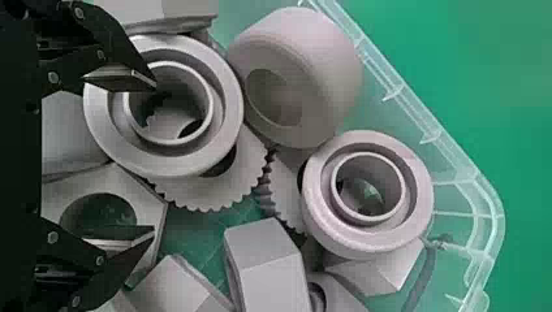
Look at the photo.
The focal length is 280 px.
[request] How far away does point [219, 122] sit from the point where this was shot?
[a] 127 mm
[b] 48 mm
[c] 206 mm
[d] 78 mm
[reply] [c] 206 mm
[request] Give me the direct distance from point [108, 113] to point [307, 243].
[a] 227 mm
[b] 431 mm
[reply] [a] 227 mm
[request] Which of these is closer to the viewer: point [307, 243] or point [439, 180]?
[a] point [439, 180]
[b] point [307, 243]
[reply] [a] point [439, 180]
